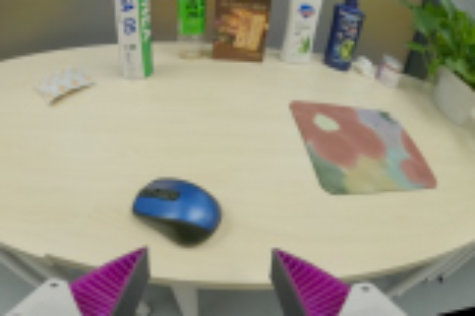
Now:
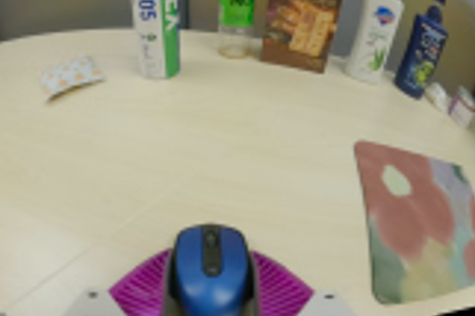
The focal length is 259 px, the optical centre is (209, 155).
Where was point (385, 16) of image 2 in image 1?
[306, 11]
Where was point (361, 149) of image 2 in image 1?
[294, 105]
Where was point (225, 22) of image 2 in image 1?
[183, 32]
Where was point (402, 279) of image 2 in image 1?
[343, 178]
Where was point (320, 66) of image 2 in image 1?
[259, 57]
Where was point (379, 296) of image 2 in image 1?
[327, 188]
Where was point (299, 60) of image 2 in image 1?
[242, 55]
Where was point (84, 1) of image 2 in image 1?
[56, 25]
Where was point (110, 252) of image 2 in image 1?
[132, 184]
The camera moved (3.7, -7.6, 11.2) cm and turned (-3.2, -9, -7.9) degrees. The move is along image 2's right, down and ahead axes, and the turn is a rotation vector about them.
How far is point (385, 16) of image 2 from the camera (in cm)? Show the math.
Same point in image 1: (306, 11)
Lens distortion: too large to triangulate
Depth: about 30.4 cm
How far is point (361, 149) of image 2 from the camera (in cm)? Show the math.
Same point in image 1: (294, 105)
Lens distortion: too large to triangulate
Depth: about 28.2 cm
